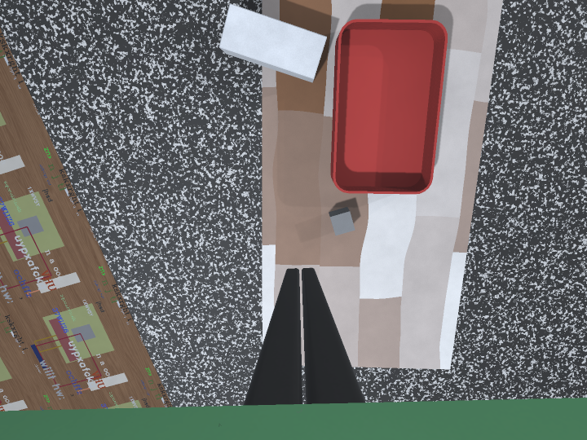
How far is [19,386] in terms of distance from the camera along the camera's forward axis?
1301mm

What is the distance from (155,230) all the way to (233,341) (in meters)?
0.16

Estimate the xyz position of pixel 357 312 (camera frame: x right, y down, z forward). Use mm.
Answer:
(76, 110, 456)

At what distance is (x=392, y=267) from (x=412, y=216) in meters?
0.06

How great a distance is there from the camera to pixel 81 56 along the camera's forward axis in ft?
1.27

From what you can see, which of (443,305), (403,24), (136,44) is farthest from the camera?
(443,305)

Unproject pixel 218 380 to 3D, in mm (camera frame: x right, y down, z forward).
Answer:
(-95, 204, 484)

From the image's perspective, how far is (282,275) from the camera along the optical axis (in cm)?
44.6

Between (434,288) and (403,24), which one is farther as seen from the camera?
(434,288)

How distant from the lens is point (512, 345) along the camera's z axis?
465mm

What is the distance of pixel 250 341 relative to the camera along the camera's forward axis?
18.45 inches

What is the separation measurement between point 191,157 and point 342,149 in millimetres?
162

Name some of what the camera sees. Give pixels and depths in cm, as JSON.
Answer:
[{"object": "block", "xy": [342, 221], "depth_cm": 40.6}, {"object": "box", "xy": [271, 43], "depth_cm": 34.7}, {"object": "tray", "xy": [386, 105], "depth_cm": 39.3}]

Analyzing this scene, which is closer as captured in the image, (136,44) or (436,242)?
(136,44)

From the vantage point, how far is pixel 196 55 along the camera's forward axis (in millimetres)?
387

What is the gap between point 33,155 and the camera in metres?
1.10

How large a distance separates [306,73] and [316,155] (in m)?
0.09

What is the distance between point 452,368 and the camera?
18.69 inches
